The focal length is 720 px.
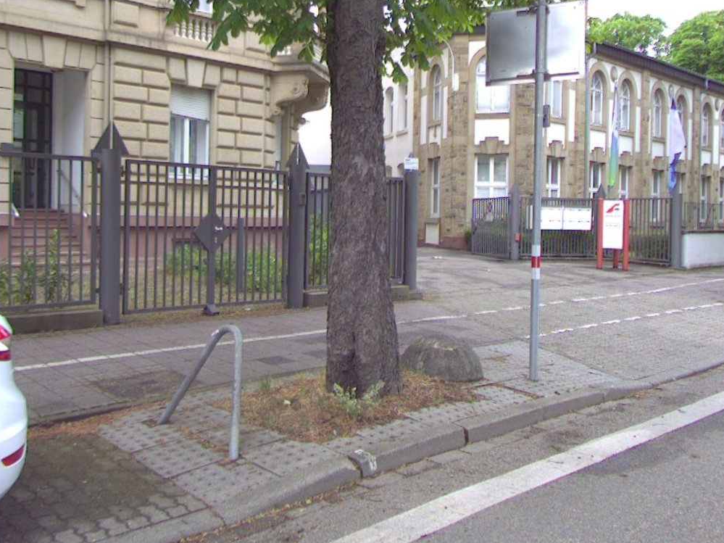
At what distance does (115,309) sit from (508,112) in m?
19.7

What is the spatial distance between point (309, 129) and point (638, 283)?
2724 cm

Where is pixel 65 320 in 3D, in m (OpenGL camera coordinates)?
(-3.37, -0.54, -8.02)

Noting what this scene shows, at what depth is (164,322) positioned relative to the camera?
8.75 m

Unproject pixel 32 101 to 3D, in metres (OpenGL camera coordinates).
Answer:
(-8.50, 4.20, -17.71)

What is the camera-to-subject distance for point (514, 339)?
9.07 m

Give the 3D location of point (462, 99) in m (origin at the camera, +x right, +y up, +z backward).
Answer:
(3.59, 5.91, -25.68)

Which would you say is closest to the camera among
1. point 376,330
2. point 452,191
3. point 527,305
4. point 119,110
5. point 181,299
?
point 376,330

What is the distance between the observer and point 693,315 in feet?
38.6

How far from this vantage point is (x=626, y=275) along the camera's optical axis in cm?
1743

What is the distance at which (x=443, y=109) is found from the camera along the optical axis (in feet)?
88.6

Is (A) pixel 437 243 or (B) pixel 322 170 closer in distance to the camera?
(A) pixel 437 243

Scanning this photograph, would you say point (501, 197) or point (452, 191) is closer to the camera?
point (501, 197)

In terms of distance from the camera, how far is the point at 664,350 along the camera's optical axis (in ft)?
29.6

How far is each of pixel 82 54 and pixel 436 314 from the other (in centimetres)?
886

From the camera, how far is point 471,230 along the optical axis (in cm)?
2526

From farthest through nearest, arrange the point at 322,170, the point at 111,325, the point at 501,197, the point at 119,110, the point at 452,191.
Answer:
the point at 322,170 → the point at 452,191 → the point at 501,197 → the point at 119,110 → the point at 111,325

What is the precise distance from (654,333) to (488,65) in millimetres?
4808

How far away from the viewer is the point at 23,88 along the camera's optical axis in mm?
14932

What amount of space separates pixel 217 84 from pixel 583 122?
651 inches

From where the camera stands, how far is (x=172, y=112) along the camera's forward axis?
1546 centimetres

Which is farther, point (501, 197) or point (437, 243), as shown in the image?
point (437, 243)

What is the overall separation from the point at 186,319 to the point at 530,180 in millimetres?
18630
